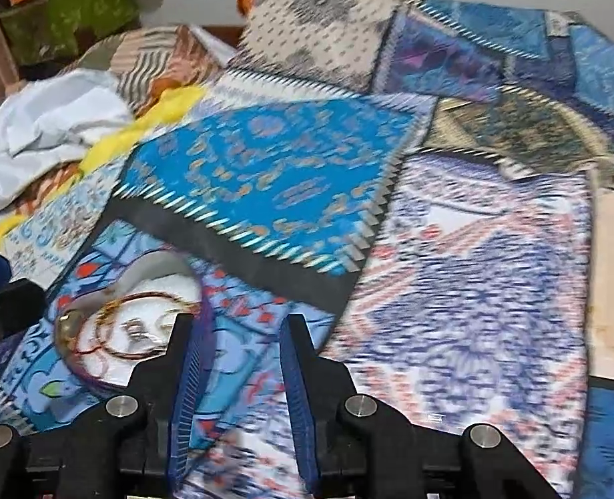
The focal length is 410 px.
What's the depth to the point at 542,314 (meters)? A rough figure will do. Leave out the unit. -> 0.20
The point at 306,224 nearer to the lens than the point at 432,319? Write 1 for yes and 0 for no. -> 0
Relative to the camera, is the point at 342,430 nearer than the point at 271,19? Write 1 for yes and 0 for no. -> 1
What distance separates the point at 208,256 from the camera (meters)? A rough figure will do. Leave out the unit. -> 0.28
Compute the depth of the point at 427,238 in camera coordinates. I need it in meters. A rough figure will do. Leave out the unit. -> 0.29
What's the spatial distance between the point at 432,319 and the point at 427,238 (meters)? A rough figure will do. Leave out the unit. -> 0.10
